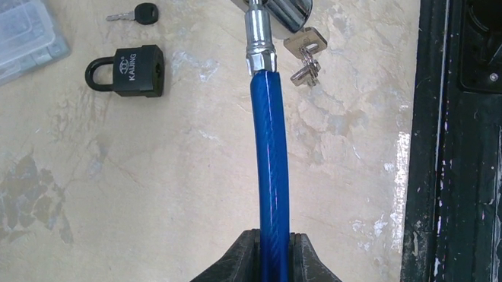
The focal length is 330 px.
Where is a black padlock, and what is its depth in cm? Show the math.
Position in the image: (138, 68)
Opposite edges: (86, 71), (163, 71)
Span in the image = 163 - 86 = 77 px
Real span ≈ 9.2 cm
Depth = focal length × real span / span in the image = 330 × 9.2 / 77 = 39.4 cm
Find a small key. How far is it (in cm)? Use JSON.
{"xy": [144, 14], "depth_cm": 39.4}
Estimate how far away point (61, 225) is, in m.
0.363
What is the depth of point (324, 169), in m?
0.372
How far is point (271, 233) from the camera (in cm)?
12.6
